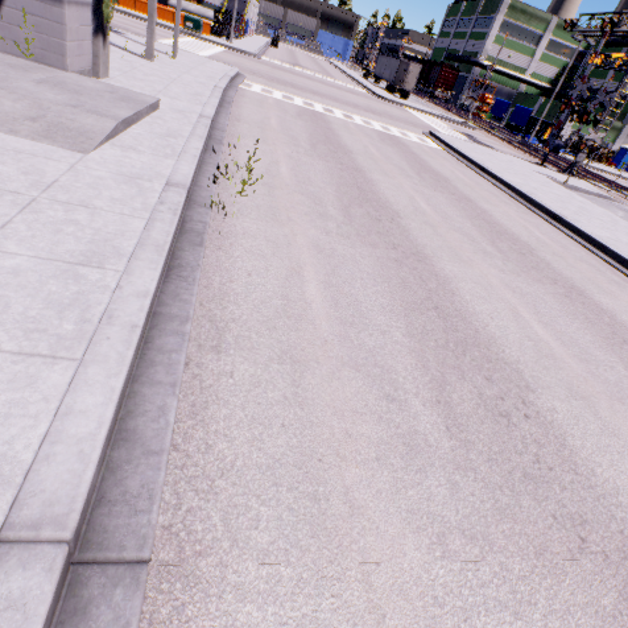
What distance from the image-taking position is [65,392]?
2942mm

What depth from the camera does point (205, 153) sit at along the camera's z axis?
9166mm

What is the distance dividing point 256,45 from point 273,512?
5711 centimetres

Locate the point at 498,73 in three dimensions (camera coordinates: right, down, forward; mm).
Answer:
(27827, -36237, 63480)

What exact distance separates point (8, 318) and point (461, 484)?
3.92 metres

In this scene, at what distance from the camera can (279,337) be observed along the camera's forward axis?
15.0ft

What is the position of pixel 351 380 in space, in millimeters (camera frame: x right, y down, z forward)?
(392, 686, 4311)

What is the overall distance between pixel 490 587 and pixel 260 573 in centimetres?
160

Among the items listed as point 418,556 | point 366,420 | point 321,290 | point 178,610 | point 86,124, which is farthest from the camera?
point 86,124

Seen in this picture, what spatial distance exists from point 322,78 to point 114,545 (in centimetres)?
4396

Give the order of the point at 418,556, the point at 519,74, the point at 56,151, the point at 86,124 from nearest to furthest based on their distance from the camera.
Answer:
the point at 418,556
the point at 56,151
the point at 86,124
the point at 519,74

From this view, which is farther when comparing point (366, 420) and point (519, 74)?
point (519, 74)

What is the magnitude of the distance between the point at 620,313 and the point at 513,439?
6012 millimetres

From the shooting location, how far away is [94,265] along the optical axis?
14.0 ft

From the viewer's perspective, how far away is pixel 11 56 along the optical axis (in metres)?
9.67

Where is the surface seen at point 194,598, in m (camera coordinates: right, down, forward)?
(-0.67, 1.59, 2.36)

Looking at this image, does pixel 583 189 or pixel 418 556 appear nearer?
pixel 418 556

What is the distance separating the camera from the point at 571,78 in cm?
6551

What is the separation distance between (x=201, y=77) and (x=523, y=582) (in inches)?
737

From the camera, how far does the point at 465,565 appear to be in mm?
2954

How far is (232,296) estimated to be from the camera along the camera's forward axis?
500cm

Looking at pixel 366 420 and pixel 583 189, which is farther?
pixel 583 189

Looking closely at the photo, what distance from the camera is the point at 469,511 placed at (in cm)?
335
